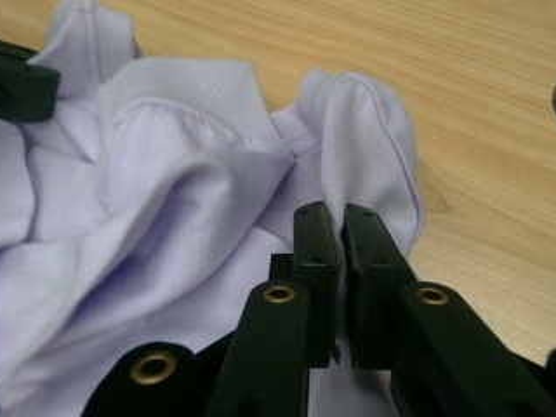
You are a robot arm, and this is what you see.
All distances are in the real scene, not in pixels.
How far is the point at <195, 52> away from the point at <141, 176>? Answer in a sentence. The point at <195, 52> and the point at <141, 176> sit about 131 millimeters from each other.
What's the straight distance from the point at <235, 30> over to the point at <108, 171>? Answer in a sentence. The distance from the point at <235, 30> to the point at <108, 171> is 144 millimeters.
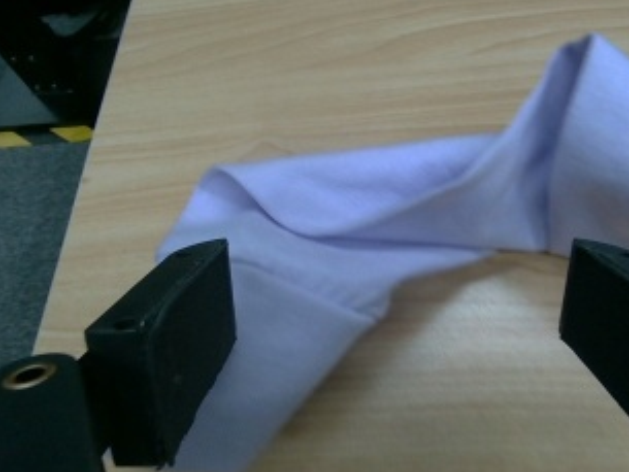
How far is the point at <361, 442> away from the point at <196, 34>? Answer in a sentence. The point at <361, 442> and the point at <196, 34> sit about 203 millimeters from each other.
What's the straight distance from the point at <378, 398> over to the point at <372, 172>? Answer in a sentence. The distance from the point at <378, 398> to the point at <372, 172> is 67 millimeters.
